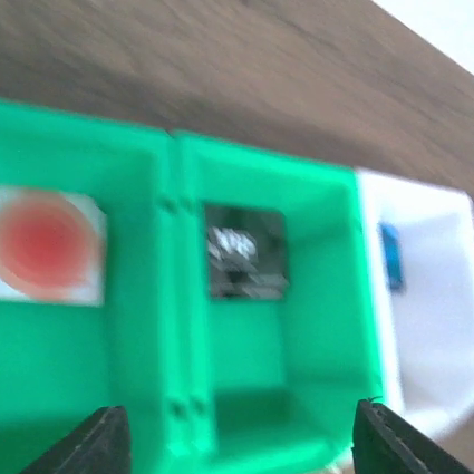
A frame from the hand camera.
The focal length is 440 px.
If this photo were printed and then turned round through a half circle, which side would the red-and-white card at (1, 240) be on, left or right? right
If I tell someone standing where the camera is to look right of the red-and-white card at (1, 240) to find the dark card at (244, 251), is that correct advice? yes
